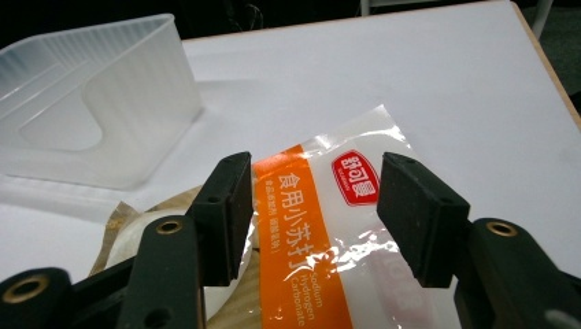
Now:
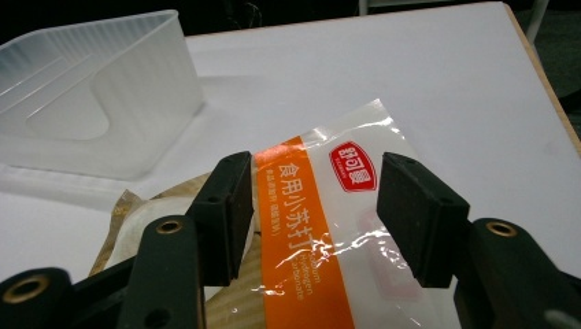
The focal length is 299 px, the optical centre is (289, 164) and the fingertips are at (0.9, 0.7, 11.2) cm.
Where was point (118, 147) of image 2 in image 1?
[112, 157]
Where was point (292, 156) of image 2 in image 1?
[293, 166]
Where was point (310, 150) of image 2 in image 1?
[311, 159]
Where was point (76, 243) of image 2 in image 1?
[70, 257]
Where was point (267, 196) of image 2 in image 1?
[267, 209]
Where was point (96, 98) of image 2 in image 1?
[88, 106]
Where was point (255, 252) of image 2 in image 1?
[253, 272]
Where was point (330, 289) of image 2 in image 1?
[333, 313]
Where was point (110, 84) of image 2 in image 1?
[103, 92]
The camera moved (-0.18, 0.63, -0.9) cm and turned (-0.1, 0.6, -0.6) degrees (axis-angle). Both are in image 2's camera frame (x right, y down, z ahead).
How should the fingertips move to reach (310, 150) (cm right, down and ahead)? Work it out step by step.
Same point in image 1: (311, 159)
Lens distortion: small
Without the rotation = (311, 159) rotated by (0.1, -0.6, 0.6) degrees = (308, 159)
Parallax in y = 159 − 150 = 9 px, too small to triangulate
Estimated depth ≈ 20.6 cm
Right of the camera = (x − centre x) × depth / focal length = (310 − 289) × 20.6 / 299 = 1.4 cm
Down from the camera = (y − centre y) × depth / focal length = (150 − 164) × 20.6 / 299 = -1.0 cm
Offset = (right, down, depth) − fingertips = (1.4, -1.0, 20.6) − (0.9, 0.7, 11.2) = (0.5, -1.7, 9.4) cm
Between the fingers? no
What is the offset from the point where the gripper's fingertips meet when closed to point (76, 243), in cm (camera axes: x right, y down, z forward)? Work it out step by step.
Same point in image 1: (70, 257)
Lens distortion: small, but there's too little parallax to triangulate reliably
Estimated depth ≈ 22.2 cm
Right of the camera ≈ -16.1 cm
Down from the camera ≈ 5.9 cm
Offset = (right, down, depth) − fingertips = (-16.1, 5.9, 22.2) − (0.9, 0.7, 11.2) = (-17.0, 5.2, 11.0) cm
Between the fingers? no
